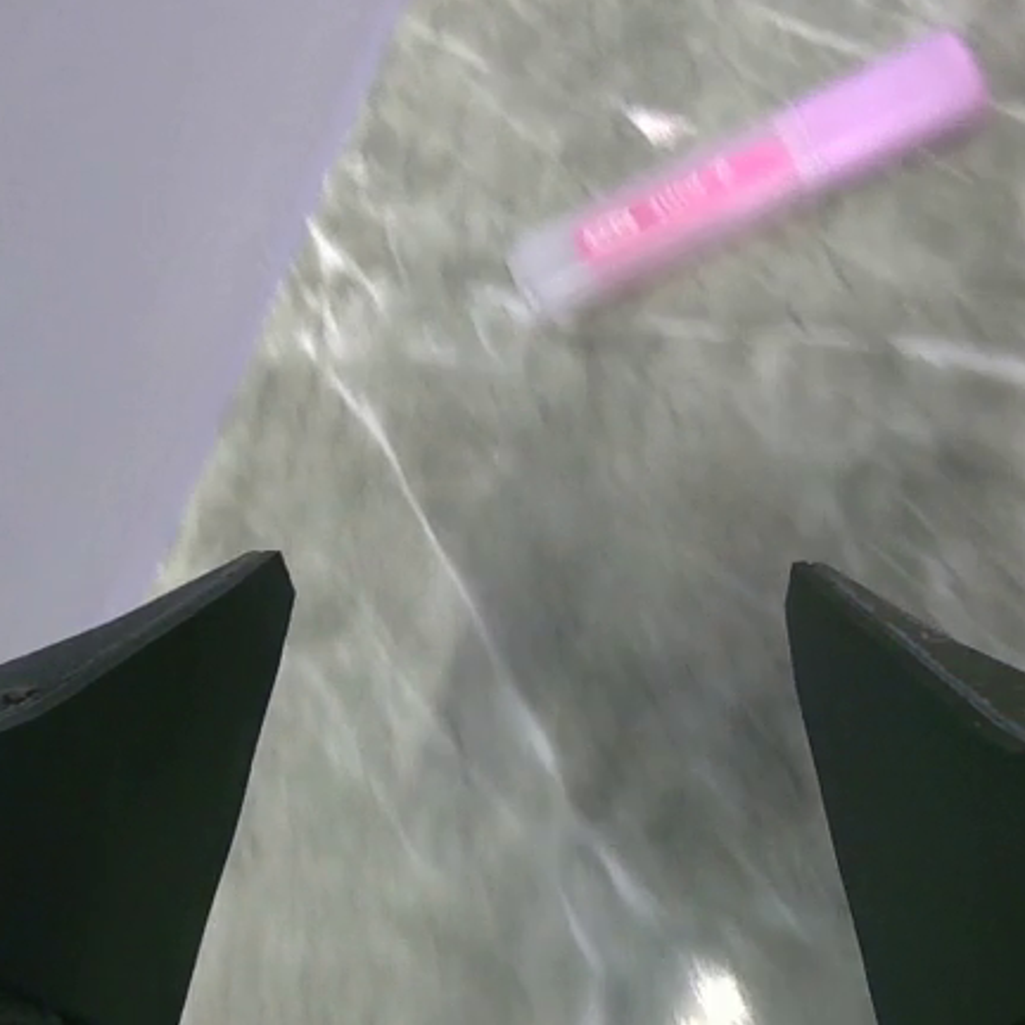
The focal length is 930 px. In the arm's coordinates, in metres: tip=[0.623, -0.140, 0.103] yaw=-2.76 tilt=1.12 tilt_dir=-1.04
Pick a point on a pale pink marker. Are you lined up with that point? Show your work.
Pale pink marker: at (919, 96)
Going straight down, the gripper lands at: (642, 612)
Gap right in the picture ≈ 0.069 m
Gap up in the picture ≈ 0.113 m
Picture right, in the arm's axes = (cos(yaw), sin(yaw)) = (cos(-2.76), sin(-2.76)) = (-0.928, -0.372)
Picture up, in the arm's axes = (-sin(yaw), cos(yaw)) = (0.372, -0.928)
Move = gap right · picture right + gap up · picture up = 0.069 · (-0.928, -0.372) + 0.113 · (0.372, -0.928) = (-0.022, -0.131) m
Target = tip + move = (0.623, -0.140) + (-0.022, -0.131) = (0.601, -0.271) m
Distance to move = √((-0.022)² + (-0.131)²) = 0.133 m
Lined up (within 0.02 m)? 0.133 ≥ 0.02, so no
